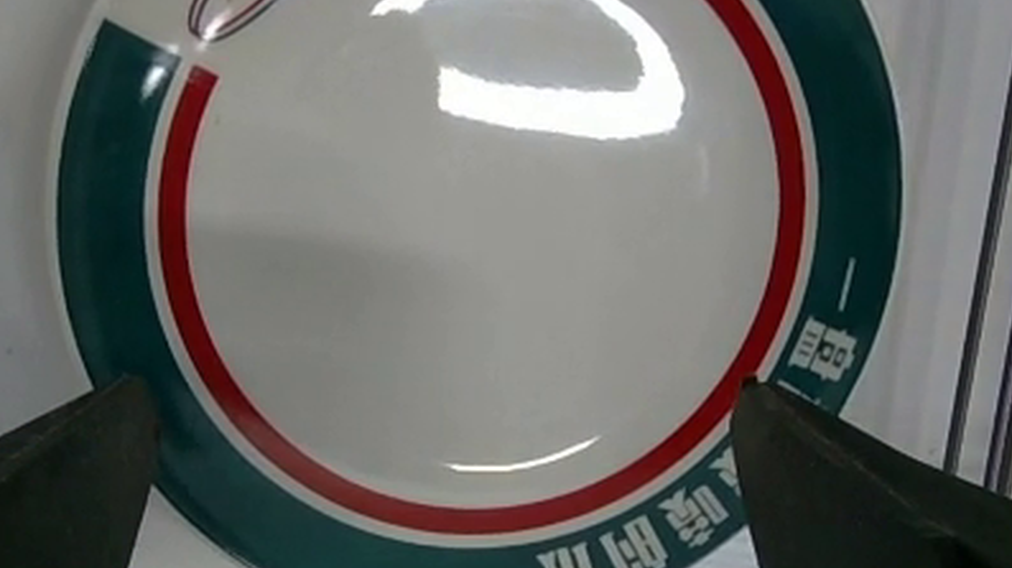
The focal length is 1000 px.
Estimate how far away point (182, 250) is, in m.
0.226
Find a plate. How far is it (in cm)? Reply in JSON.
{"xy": [477, 138], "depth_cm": 23.7}
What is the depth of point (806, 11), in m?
0.237
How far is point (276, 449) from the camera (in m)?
0.239
